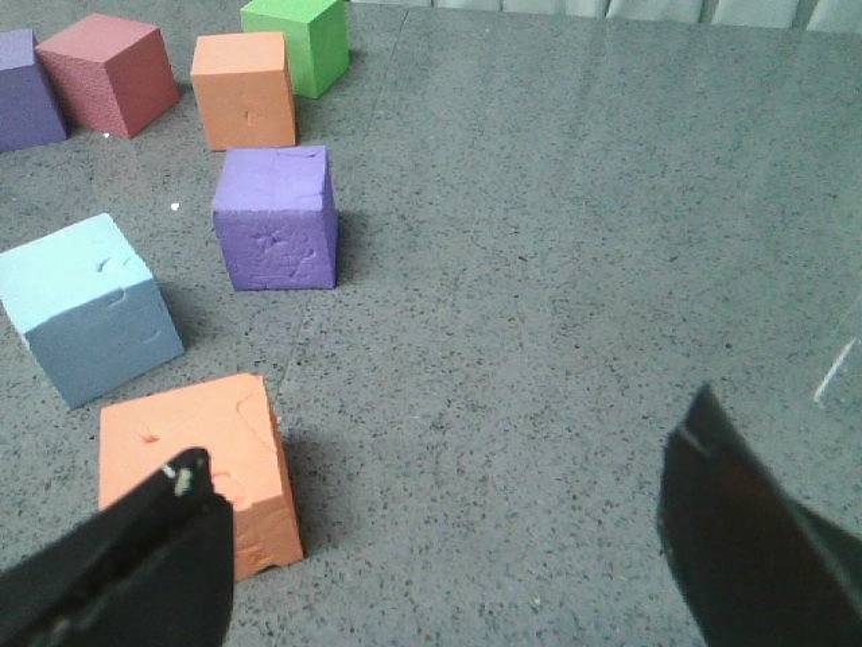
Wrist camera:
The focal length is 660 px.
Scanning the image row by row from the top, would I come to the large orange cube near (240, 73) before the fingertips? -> Yes.
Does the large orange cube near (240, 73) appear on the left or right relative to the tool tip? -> Easy: left.
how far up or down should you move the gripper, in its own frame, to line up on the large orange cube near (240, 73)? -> Move the gripper 0.061 metres up.
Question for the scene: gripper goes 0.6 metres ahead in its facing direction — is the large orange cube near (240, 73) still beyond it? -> no
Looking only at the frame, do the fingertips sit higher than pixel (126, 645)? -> Yes.
